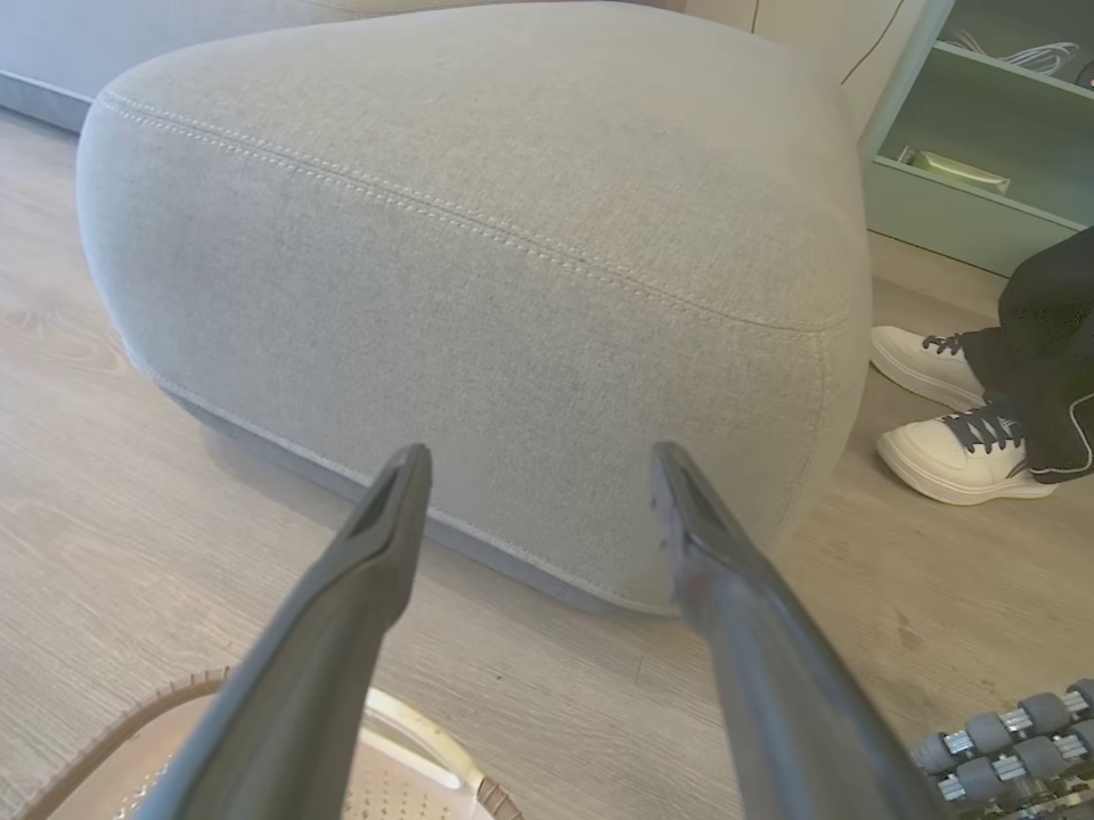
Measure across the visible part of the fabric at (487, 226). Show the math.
Real span ~ 49.1 cm
Edge pixels: (149, 62), (856, 405)
Apparent span = sqrt((856 - 149)**2 + (405 - 62)**2) = 786 px
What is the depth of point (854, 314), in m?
0.31
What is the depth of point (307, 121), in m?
0.33
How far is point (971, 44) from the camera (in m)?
1.18
